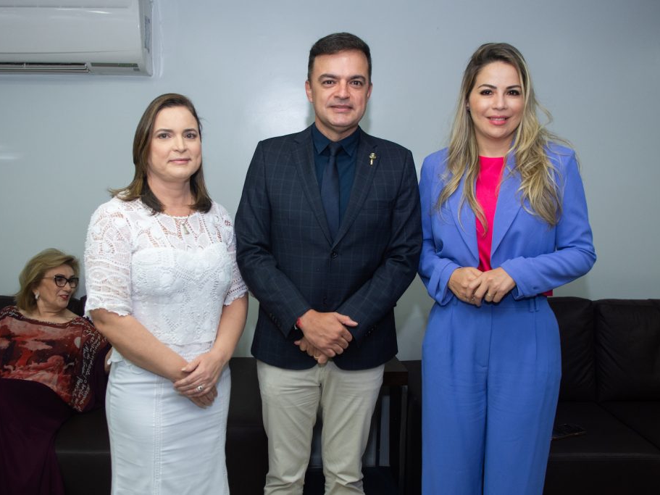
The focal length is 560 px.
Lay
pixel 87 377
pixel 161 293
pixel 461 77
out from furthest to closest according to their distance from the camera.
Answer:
pixel 461 77 > pixel 87 377 > pixel 161 293

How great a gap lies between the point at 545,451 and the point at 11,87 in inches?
117

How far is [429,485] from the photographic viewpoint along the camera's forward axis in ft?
5.64

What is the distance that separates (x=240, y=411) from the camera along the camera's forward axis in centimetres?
244

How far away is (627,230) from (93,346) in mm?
2897

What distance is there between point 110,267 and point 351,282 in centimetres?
74

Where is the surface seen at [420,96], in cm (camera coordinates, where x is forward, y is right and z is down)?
(298, 48, -81)

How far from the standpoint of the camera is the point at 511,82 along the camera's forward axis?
1677mm

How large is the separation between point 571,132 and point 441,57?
32.8 inches

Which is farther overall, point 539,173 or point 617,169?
point 617,169

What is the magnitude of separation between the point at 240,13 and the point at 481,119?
169cm

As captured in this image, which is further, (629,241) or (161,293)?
(629,241)

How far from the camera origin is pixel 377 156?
1.91 meters

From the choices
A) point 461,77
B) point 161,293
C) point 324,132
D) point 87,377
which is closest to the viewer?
point 161,293

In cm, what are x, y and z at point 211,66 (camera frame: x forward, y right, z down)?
(289, -61, -94)

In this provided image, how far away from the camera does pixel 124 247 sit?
5.04 ft

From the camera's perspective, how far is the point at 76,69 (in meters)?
2.79

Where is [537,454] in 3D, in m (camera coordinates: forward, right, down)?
(1.62, 0.60, 0.60)

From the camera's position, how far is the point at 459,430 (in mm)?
1637

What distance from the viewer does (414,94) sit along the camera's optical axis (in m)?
2.98

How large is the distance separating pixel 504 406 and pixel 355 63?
1153 millimetres

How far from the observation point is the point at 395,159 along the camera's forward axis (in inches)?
75.6

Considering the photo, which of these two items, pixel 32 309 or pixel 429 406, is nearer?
pixel 429 406
